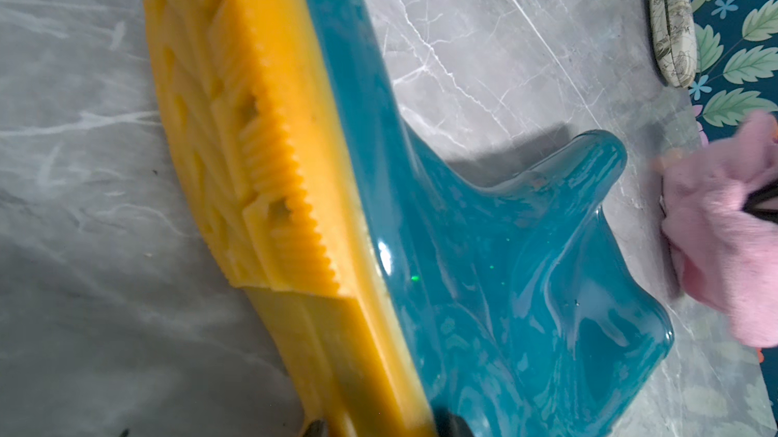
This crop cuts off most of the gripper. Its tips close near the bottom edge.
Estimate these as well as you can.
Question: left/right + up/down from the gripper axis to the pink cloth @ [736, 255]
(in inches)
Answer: Right by 10.7 in / down by 1.9 in

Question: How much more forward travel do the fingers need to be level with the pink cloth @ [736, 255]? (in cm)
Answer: 17.6 cm

